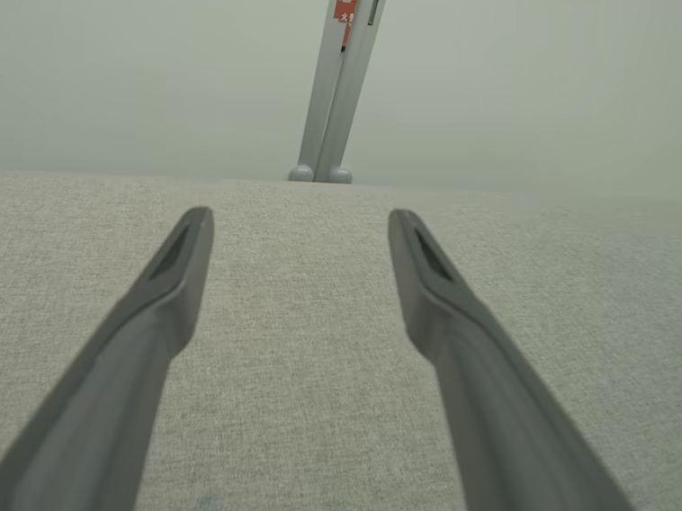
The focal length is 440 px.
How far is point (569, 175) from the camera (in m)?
0.83
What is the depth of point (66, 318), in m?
0.22
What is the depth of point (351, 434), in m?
0.19
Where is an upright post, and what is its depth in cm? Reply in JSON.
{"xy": [348, 69], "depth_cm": 64.5}
